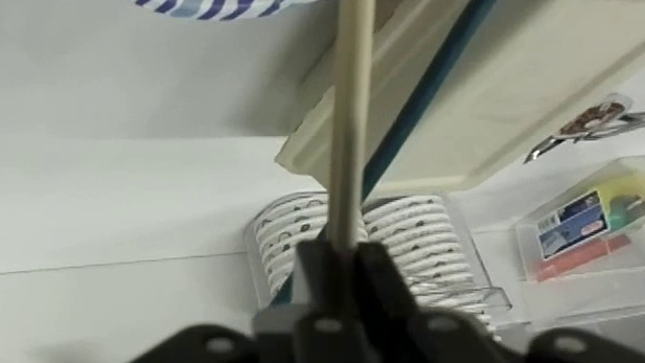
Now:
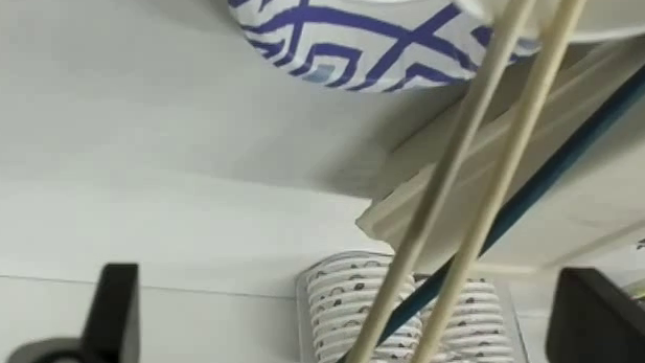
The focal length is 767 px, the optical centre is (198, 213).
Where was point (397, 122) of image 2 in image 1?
[298, 51]
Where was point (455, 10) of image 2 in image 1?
out of view
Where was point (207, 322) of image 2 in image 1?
[163, 291]
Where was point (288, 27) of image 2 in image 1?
out of view
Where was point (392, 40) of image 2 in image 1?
out of view
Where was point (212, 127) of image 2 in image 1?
[107, 85]
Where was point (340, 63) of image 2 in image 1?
out of view
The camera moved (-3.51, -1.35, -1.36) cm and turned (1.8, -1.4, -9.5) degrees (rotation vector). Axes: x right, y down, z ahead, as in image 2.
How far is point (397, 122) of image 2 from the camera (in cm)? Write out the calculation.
Same point in image 1: (298, 51)
Lens distortion: small
Without the rotation = (298, 51) rotated by (-1.8, 1.4, 9.5) degrees = (340, 96)
Shift in x = 340 - 397 = -57 px
Pixels from centre = 340 - 198 = 142 px
Depth = (focal length * move right - pixels from centre * move ahead) / shift = (767 * (-3.51) - 142 * (-1.36)) / (-57) = (-2692.17 - (-193.12)) / (-57) = -2499.05 / (-57) = 43.8 cm
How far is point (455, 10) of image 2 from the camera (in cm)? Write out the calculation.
Same point in image 1: out of view, so can't triangulate
Estimated depth: about 32.8 cm
